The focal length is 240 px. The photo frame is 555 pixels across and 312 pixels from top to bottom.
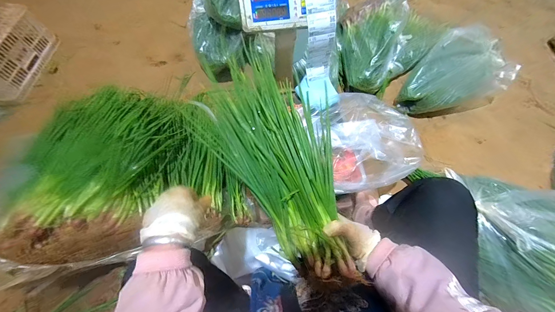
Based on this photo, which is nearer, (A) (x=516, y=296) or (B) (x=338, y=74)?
(A) (x=516, y=296)

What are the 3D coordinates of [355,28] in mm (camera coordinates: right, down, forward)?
(324, -529, 992)

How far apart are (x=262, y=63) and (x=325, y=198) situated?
0.813 meters

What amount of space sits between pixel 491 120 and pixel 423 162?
39.0 cm

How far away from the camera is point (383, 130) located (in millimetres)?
662

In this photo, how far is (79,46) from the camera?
1142 mm

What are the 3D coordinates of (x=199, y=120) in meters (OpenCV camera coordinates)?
(-0.285, -0.130, 0.880)

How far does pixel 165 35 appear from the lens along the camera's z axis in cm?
114.3

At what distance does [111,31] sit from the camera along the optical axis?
3.887 feet

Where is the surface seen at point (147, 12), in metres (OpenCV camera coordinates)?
(-0.668, -0.735, 1.231)

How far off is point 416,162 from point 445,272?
0.350 meters

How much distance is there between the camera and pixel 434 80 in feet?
3.014

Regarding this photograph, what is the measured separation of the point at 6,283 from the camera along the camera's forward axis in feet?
1.750

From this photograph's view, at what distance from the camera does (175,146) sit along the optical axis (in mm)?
750

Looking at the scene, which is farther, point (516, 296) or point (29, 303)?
point (29, 303)

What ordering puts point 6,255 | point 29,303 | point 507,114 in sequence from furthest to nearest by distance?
point 507,114
point 29,303
point 6,255

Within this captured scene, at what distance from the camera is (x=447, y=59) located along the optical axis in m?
0.917

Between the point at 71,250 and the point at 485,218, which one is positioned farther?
the point at 485,218

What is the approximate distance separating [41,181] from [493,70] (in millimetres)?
1511

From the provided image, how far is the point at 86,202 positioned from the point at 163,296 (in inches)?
16.30

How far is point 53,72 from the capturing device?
1077 mm

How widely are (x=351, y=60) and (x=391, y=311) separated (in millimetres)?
855

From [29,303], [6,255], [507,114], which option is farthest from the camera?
[507,114]
